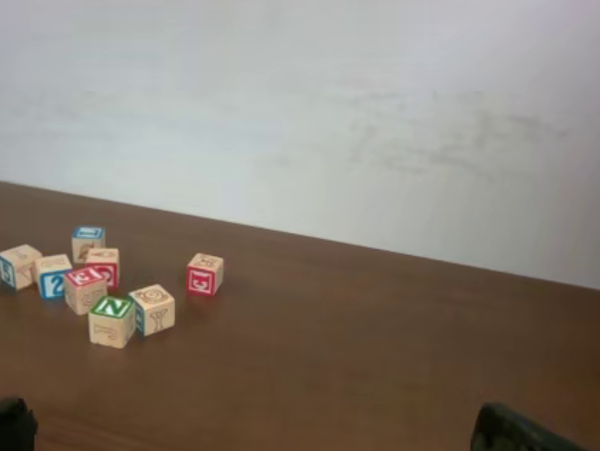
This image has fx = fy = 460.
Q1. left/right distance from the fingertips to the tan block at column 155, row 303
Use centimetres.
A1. left 8.4 centimetres

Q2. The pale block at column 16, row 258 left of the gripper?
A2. yes

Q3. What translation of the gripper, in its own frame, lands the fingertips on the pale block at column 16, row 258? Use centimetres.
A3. left 22.8 centimetres, then down 11.6 centimetres, then forward 32.7 centimetres

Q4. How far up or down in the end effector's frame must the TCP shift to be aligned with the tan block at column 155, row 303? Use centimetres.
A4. down 13.5 centimetres

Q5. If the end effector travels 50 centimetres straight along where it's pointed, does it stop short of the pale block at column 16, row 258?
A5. no

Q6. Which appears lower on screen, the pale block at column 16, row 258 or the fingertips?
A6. the fingertips

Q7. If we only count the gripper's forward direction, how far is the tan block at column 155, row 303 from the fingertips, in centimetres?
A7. 27.5 centimetres

